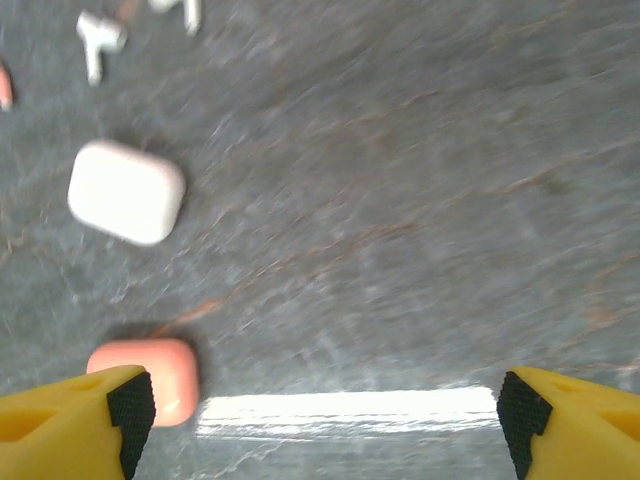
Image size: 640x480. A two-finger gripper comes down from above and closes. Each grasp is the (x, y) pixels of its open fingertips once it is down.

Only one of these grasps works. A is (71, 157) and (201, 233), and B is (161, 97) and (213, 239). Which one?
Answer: A

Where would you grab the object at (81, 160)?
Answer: [[119, 251], [152, 134]]

